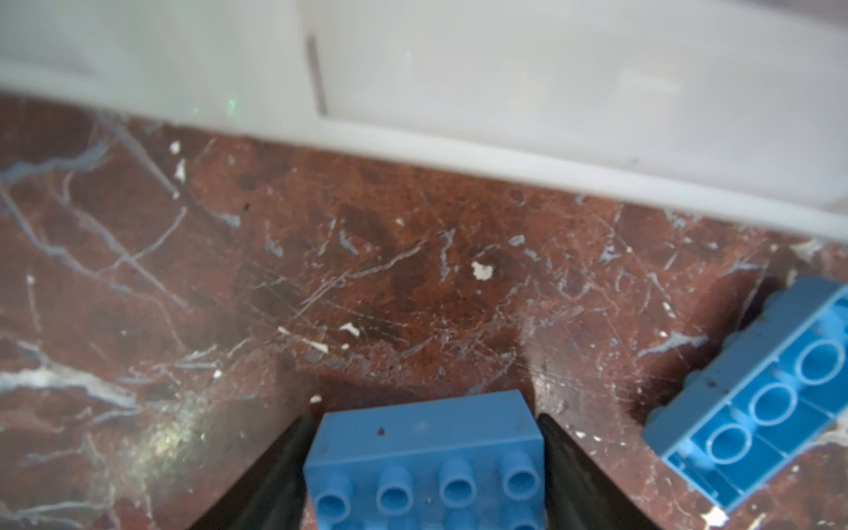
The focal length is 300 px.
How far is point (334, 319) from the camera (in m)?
0.089
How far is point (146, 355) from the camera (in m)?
0.090
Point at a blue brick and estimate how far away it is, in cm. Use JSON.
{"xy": [431, 464], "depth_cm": 7.7}
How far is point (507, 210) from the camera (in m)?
0.083
